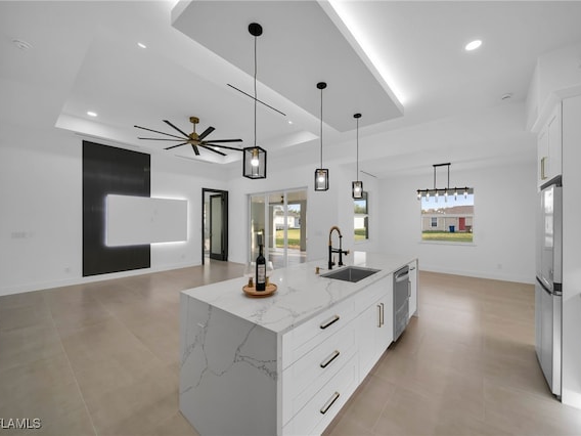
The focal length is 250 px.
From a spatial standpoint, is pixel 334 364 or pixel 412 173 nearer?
pixel 334 364

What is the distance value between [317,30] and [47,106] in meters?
4.21

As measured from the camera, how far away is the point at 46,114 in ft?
13.3

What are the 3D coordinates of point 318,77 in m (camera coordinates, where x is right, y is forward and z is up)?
(0.30, 2.58, 1.45)

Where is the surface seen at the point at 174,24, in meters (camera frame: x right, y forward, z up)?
(-0.85, 1.89, 1.43)

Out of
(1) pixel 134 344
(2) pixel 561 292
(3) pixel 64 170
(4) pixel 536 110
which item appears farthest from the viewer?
(3) pixel 64 170

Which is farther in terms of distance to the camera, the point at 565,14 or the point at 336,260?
the point at 336,260

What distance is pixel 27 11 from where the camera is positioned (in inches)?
80.0

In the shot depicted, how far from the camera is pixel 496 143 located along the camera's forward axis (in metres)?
3.80

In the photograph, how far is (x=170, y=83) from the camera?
3.39 meters

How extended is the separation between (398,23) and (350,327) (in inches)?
96.8

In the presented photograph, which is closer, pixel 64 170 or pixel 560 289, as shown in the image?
pixel 560 289

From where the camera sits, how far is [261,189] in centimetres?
731

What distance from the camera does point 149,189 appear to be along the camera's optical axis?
21.1 feet

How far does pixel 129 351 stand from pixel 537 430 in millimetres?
3480

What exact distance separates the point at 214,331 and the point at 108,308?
134 inches

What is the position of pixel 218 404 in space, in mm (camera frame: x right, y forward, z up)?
(-422, 1501, -1105)

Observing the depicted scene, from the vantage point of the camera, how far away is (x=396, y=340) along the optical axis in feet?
9.24

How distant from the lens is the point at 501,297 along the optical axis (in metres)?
4.31

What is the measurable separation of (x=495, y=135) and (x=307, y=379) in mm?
4118

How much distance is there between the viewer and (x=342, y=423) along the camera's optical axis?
170 centimetres

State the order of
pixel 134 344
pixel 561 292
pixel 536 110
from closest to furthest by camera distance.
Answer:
pixel 561 292 → pixel 536 110 → pixel 134 344

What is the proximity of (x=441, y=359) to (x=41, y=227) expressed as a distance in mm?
6809
